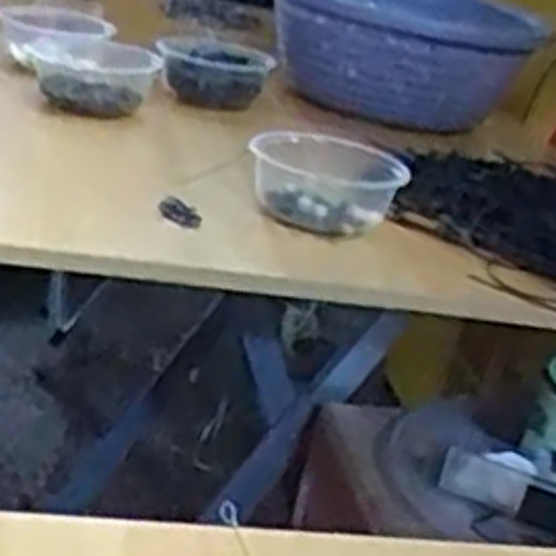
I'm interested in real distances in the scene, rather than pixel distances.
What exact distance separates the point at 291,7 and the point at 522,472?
0.501 metres

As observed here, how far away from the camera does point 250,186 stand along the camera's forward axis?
2.817ft

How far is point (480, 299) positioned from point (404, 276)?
0.051 meters

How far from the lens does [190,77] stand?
1.059 meters

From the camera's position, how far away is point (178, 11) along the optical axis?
1.631 meters

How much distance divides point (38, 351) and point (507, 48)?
34.20 inches

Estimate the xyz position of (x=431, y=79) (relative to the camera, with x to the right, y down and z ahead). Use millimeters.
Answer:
(133, -173, 1044)

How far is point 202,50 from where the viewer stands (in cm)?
107.8

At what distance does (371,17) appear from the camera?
1.036 m

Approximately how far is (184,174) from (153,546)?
1.508 feet

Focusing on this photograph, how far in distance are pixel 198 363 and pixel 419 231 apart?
0.760m

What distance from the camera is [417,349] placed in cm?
117.5

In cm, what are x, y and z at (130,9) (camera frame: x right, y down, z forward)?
(-20.1, -36.3, 159.7)

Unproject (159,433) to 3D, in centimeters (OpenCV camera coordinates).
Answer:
(-16.6, 21.8, 161.3)

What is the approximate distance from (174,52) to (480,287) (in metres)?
0.411

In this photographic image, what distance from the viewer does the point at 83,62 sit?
1.002 m

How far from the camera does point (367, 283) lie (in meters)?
0.724

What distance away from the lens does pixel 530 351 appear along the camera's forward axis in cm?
109.4
